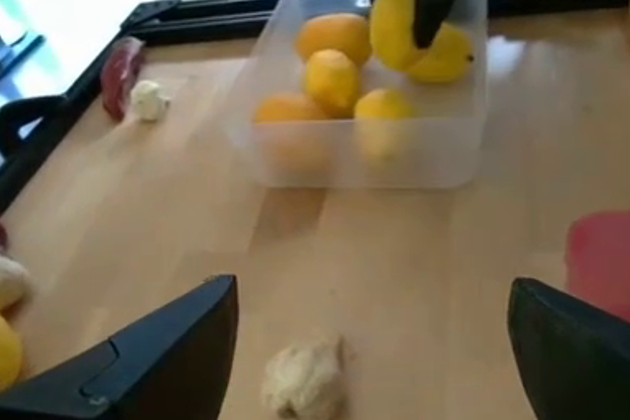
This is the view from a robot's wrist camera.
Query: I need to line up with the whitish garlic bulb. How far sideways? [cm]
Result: 1.7 centimetres to the left
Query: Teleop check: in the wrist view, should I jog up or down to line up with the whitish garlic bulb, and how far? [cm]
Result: 10.8 centimetres down
